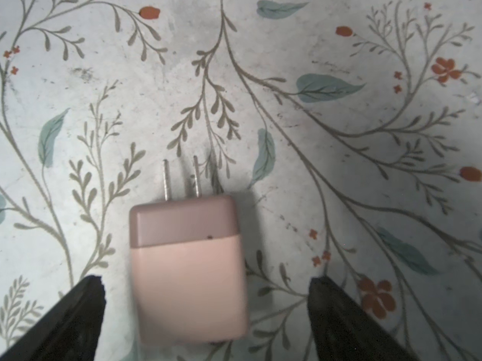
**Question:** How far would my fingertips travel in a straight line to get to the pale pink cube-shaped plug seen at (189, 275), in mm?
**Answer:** 11 mm

